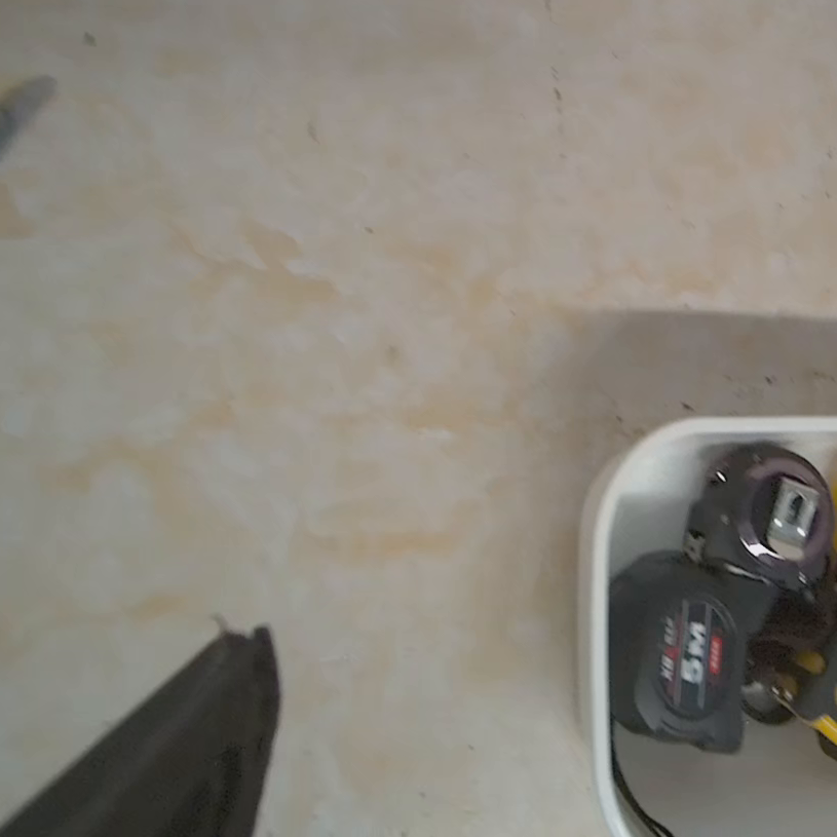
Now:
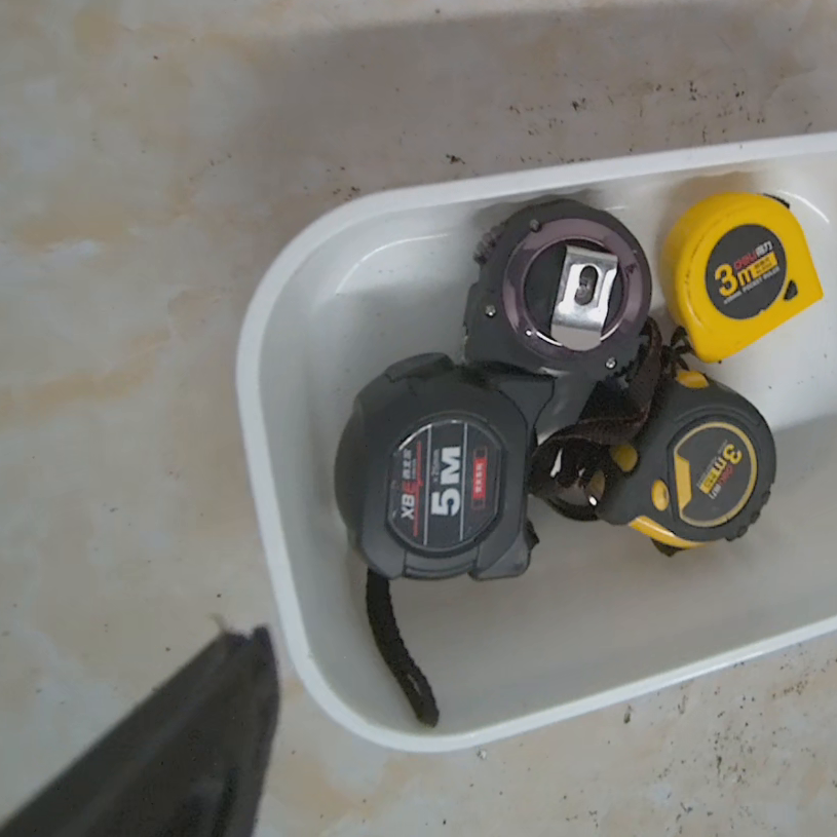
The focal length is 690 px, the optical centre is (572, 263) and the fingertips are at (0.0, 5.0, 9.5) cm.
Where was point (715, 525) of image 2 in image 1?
out of view
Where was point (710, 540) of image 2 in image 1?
out of view
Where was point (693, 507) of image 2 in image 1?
out of view
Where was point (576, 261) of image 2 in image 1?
[790, 490]
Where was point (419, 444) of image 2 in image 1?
[678, 616]
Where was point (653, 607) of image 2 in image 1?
[829, 809]
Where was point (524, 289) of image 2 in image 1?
[751, 507]
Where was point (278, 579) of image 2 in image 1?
[598, 707]
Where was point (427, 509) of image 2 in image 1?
[680, 674]
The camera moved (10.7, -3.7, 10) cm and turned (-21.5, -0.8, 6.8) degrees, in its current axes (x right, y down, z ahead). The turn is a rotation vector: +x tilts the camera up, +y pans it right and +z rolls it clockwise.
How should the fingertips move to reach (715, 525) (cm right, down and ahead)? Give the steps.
Match in image 1: out of view, so can't triangulate
Estimated depth ≈ 25.4 cm
Right of the camera ≈ 5.2 cm
Down from the camera ≈ 9.0 cm
From the fingertips = (right, down, depth) − fingertips = (5.2, 9.0, 25.4) − (0.0, 5.0, 9.5) = (5.2, 4.0, 15.9) cm
Would the fingertips close on that exact spot? no
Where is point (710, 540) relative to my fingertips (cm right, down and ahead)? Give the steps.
Match in image 1: out of view, so can't triangulate
Estimated depth ≈ 25.5 cm
Right of the camera ≈ 5.1 cm
Down from the camera ≈ 9.5 cm
From the fingertips = (right, down, depth) − fingertips = (5.1, 9.5, 25.5) − (0.0, 5.0, 9.5) = (5.1, 4.5, 16.0) cm
Would the fingertips close on that exact spot? no
